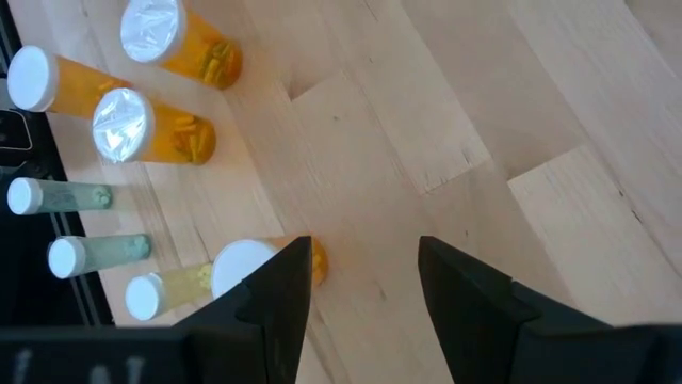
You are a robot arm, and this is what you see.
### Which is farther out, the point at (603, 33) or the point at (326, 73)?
point at (326, 73)

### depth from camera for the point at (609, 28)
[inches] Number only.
7.1

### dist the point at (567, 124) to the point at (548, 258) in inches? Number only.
2.9

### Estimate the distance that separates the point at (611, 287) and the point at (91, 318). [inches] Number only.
15.3

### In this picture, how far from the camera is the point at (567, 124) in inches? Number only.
7.3

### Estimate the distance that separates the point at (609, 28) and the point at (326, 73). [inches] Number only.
6.3

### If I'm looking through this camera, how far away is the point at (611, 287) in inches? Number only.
7.0

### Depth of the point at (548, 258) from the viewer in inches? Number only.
7.4

